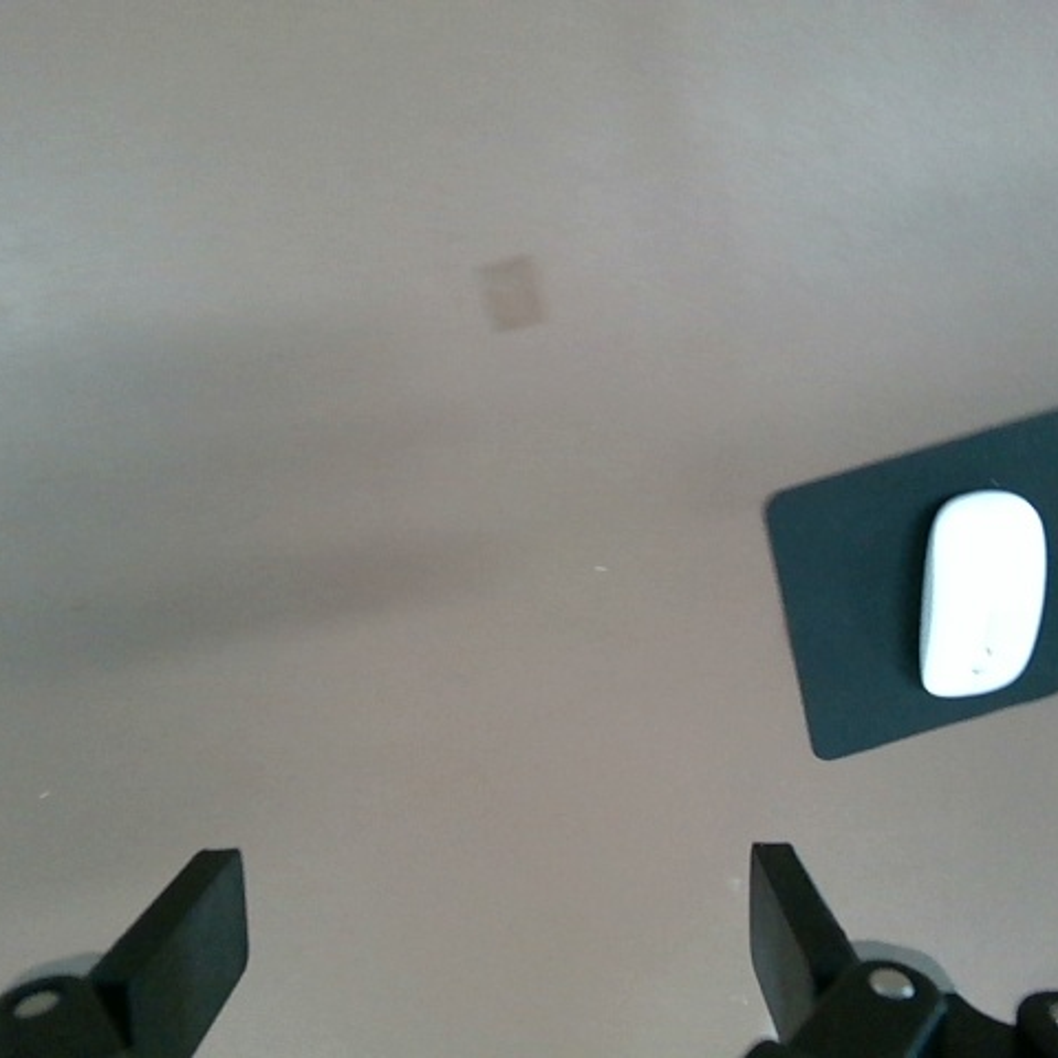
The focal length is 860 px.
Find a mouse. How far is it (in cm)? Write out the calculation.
Pixel: (984, 591)
Opposite edges: (921, 591), (1042, 598)
Apparent span = √((1042 − 921)² + (598 − 591)²) = 121 px
Real span ≈ 6.1 cm
Distance = focal length × real span ÷ apparent span = 860 × 6.1 ÷ 121 = 43.4 cm
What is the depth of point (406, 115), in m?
0.350
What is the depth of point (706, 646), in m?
0.444
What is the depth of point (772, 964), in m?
0.132
